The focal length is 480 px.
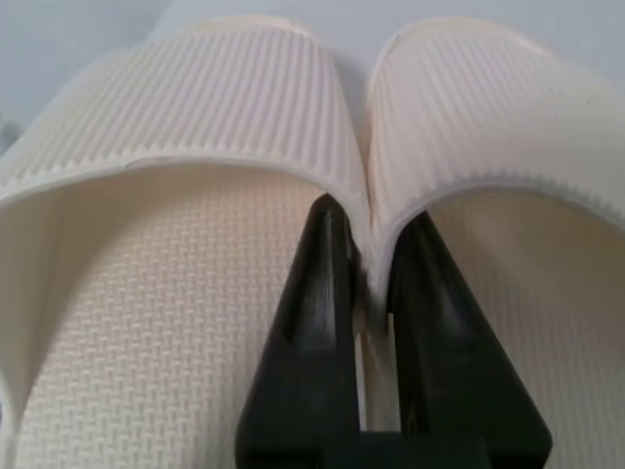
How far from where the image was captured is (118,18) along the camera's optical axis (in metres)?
0.53

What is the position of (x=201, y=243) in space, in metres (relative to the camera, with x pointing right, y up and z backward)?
(-0.032, -0.003, -0.138)

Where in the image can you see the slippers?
[206, 114]

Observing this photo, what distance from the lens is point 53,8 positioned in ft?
1.79

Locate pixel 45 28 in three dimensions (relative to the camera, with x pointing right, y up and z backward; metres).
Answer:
(-0.322, 0.249, -0.581)

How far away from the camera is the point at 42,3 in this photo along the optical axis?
54.4 centimetres

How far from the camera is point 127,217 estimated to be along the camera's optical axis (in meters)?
0.14

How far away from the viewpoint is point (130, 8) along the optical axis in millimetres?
511

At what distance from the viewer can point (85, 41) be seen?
580 mm

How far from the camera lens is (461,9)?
0.24 meters

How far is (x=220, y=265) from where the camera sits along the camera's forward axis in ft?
0.44
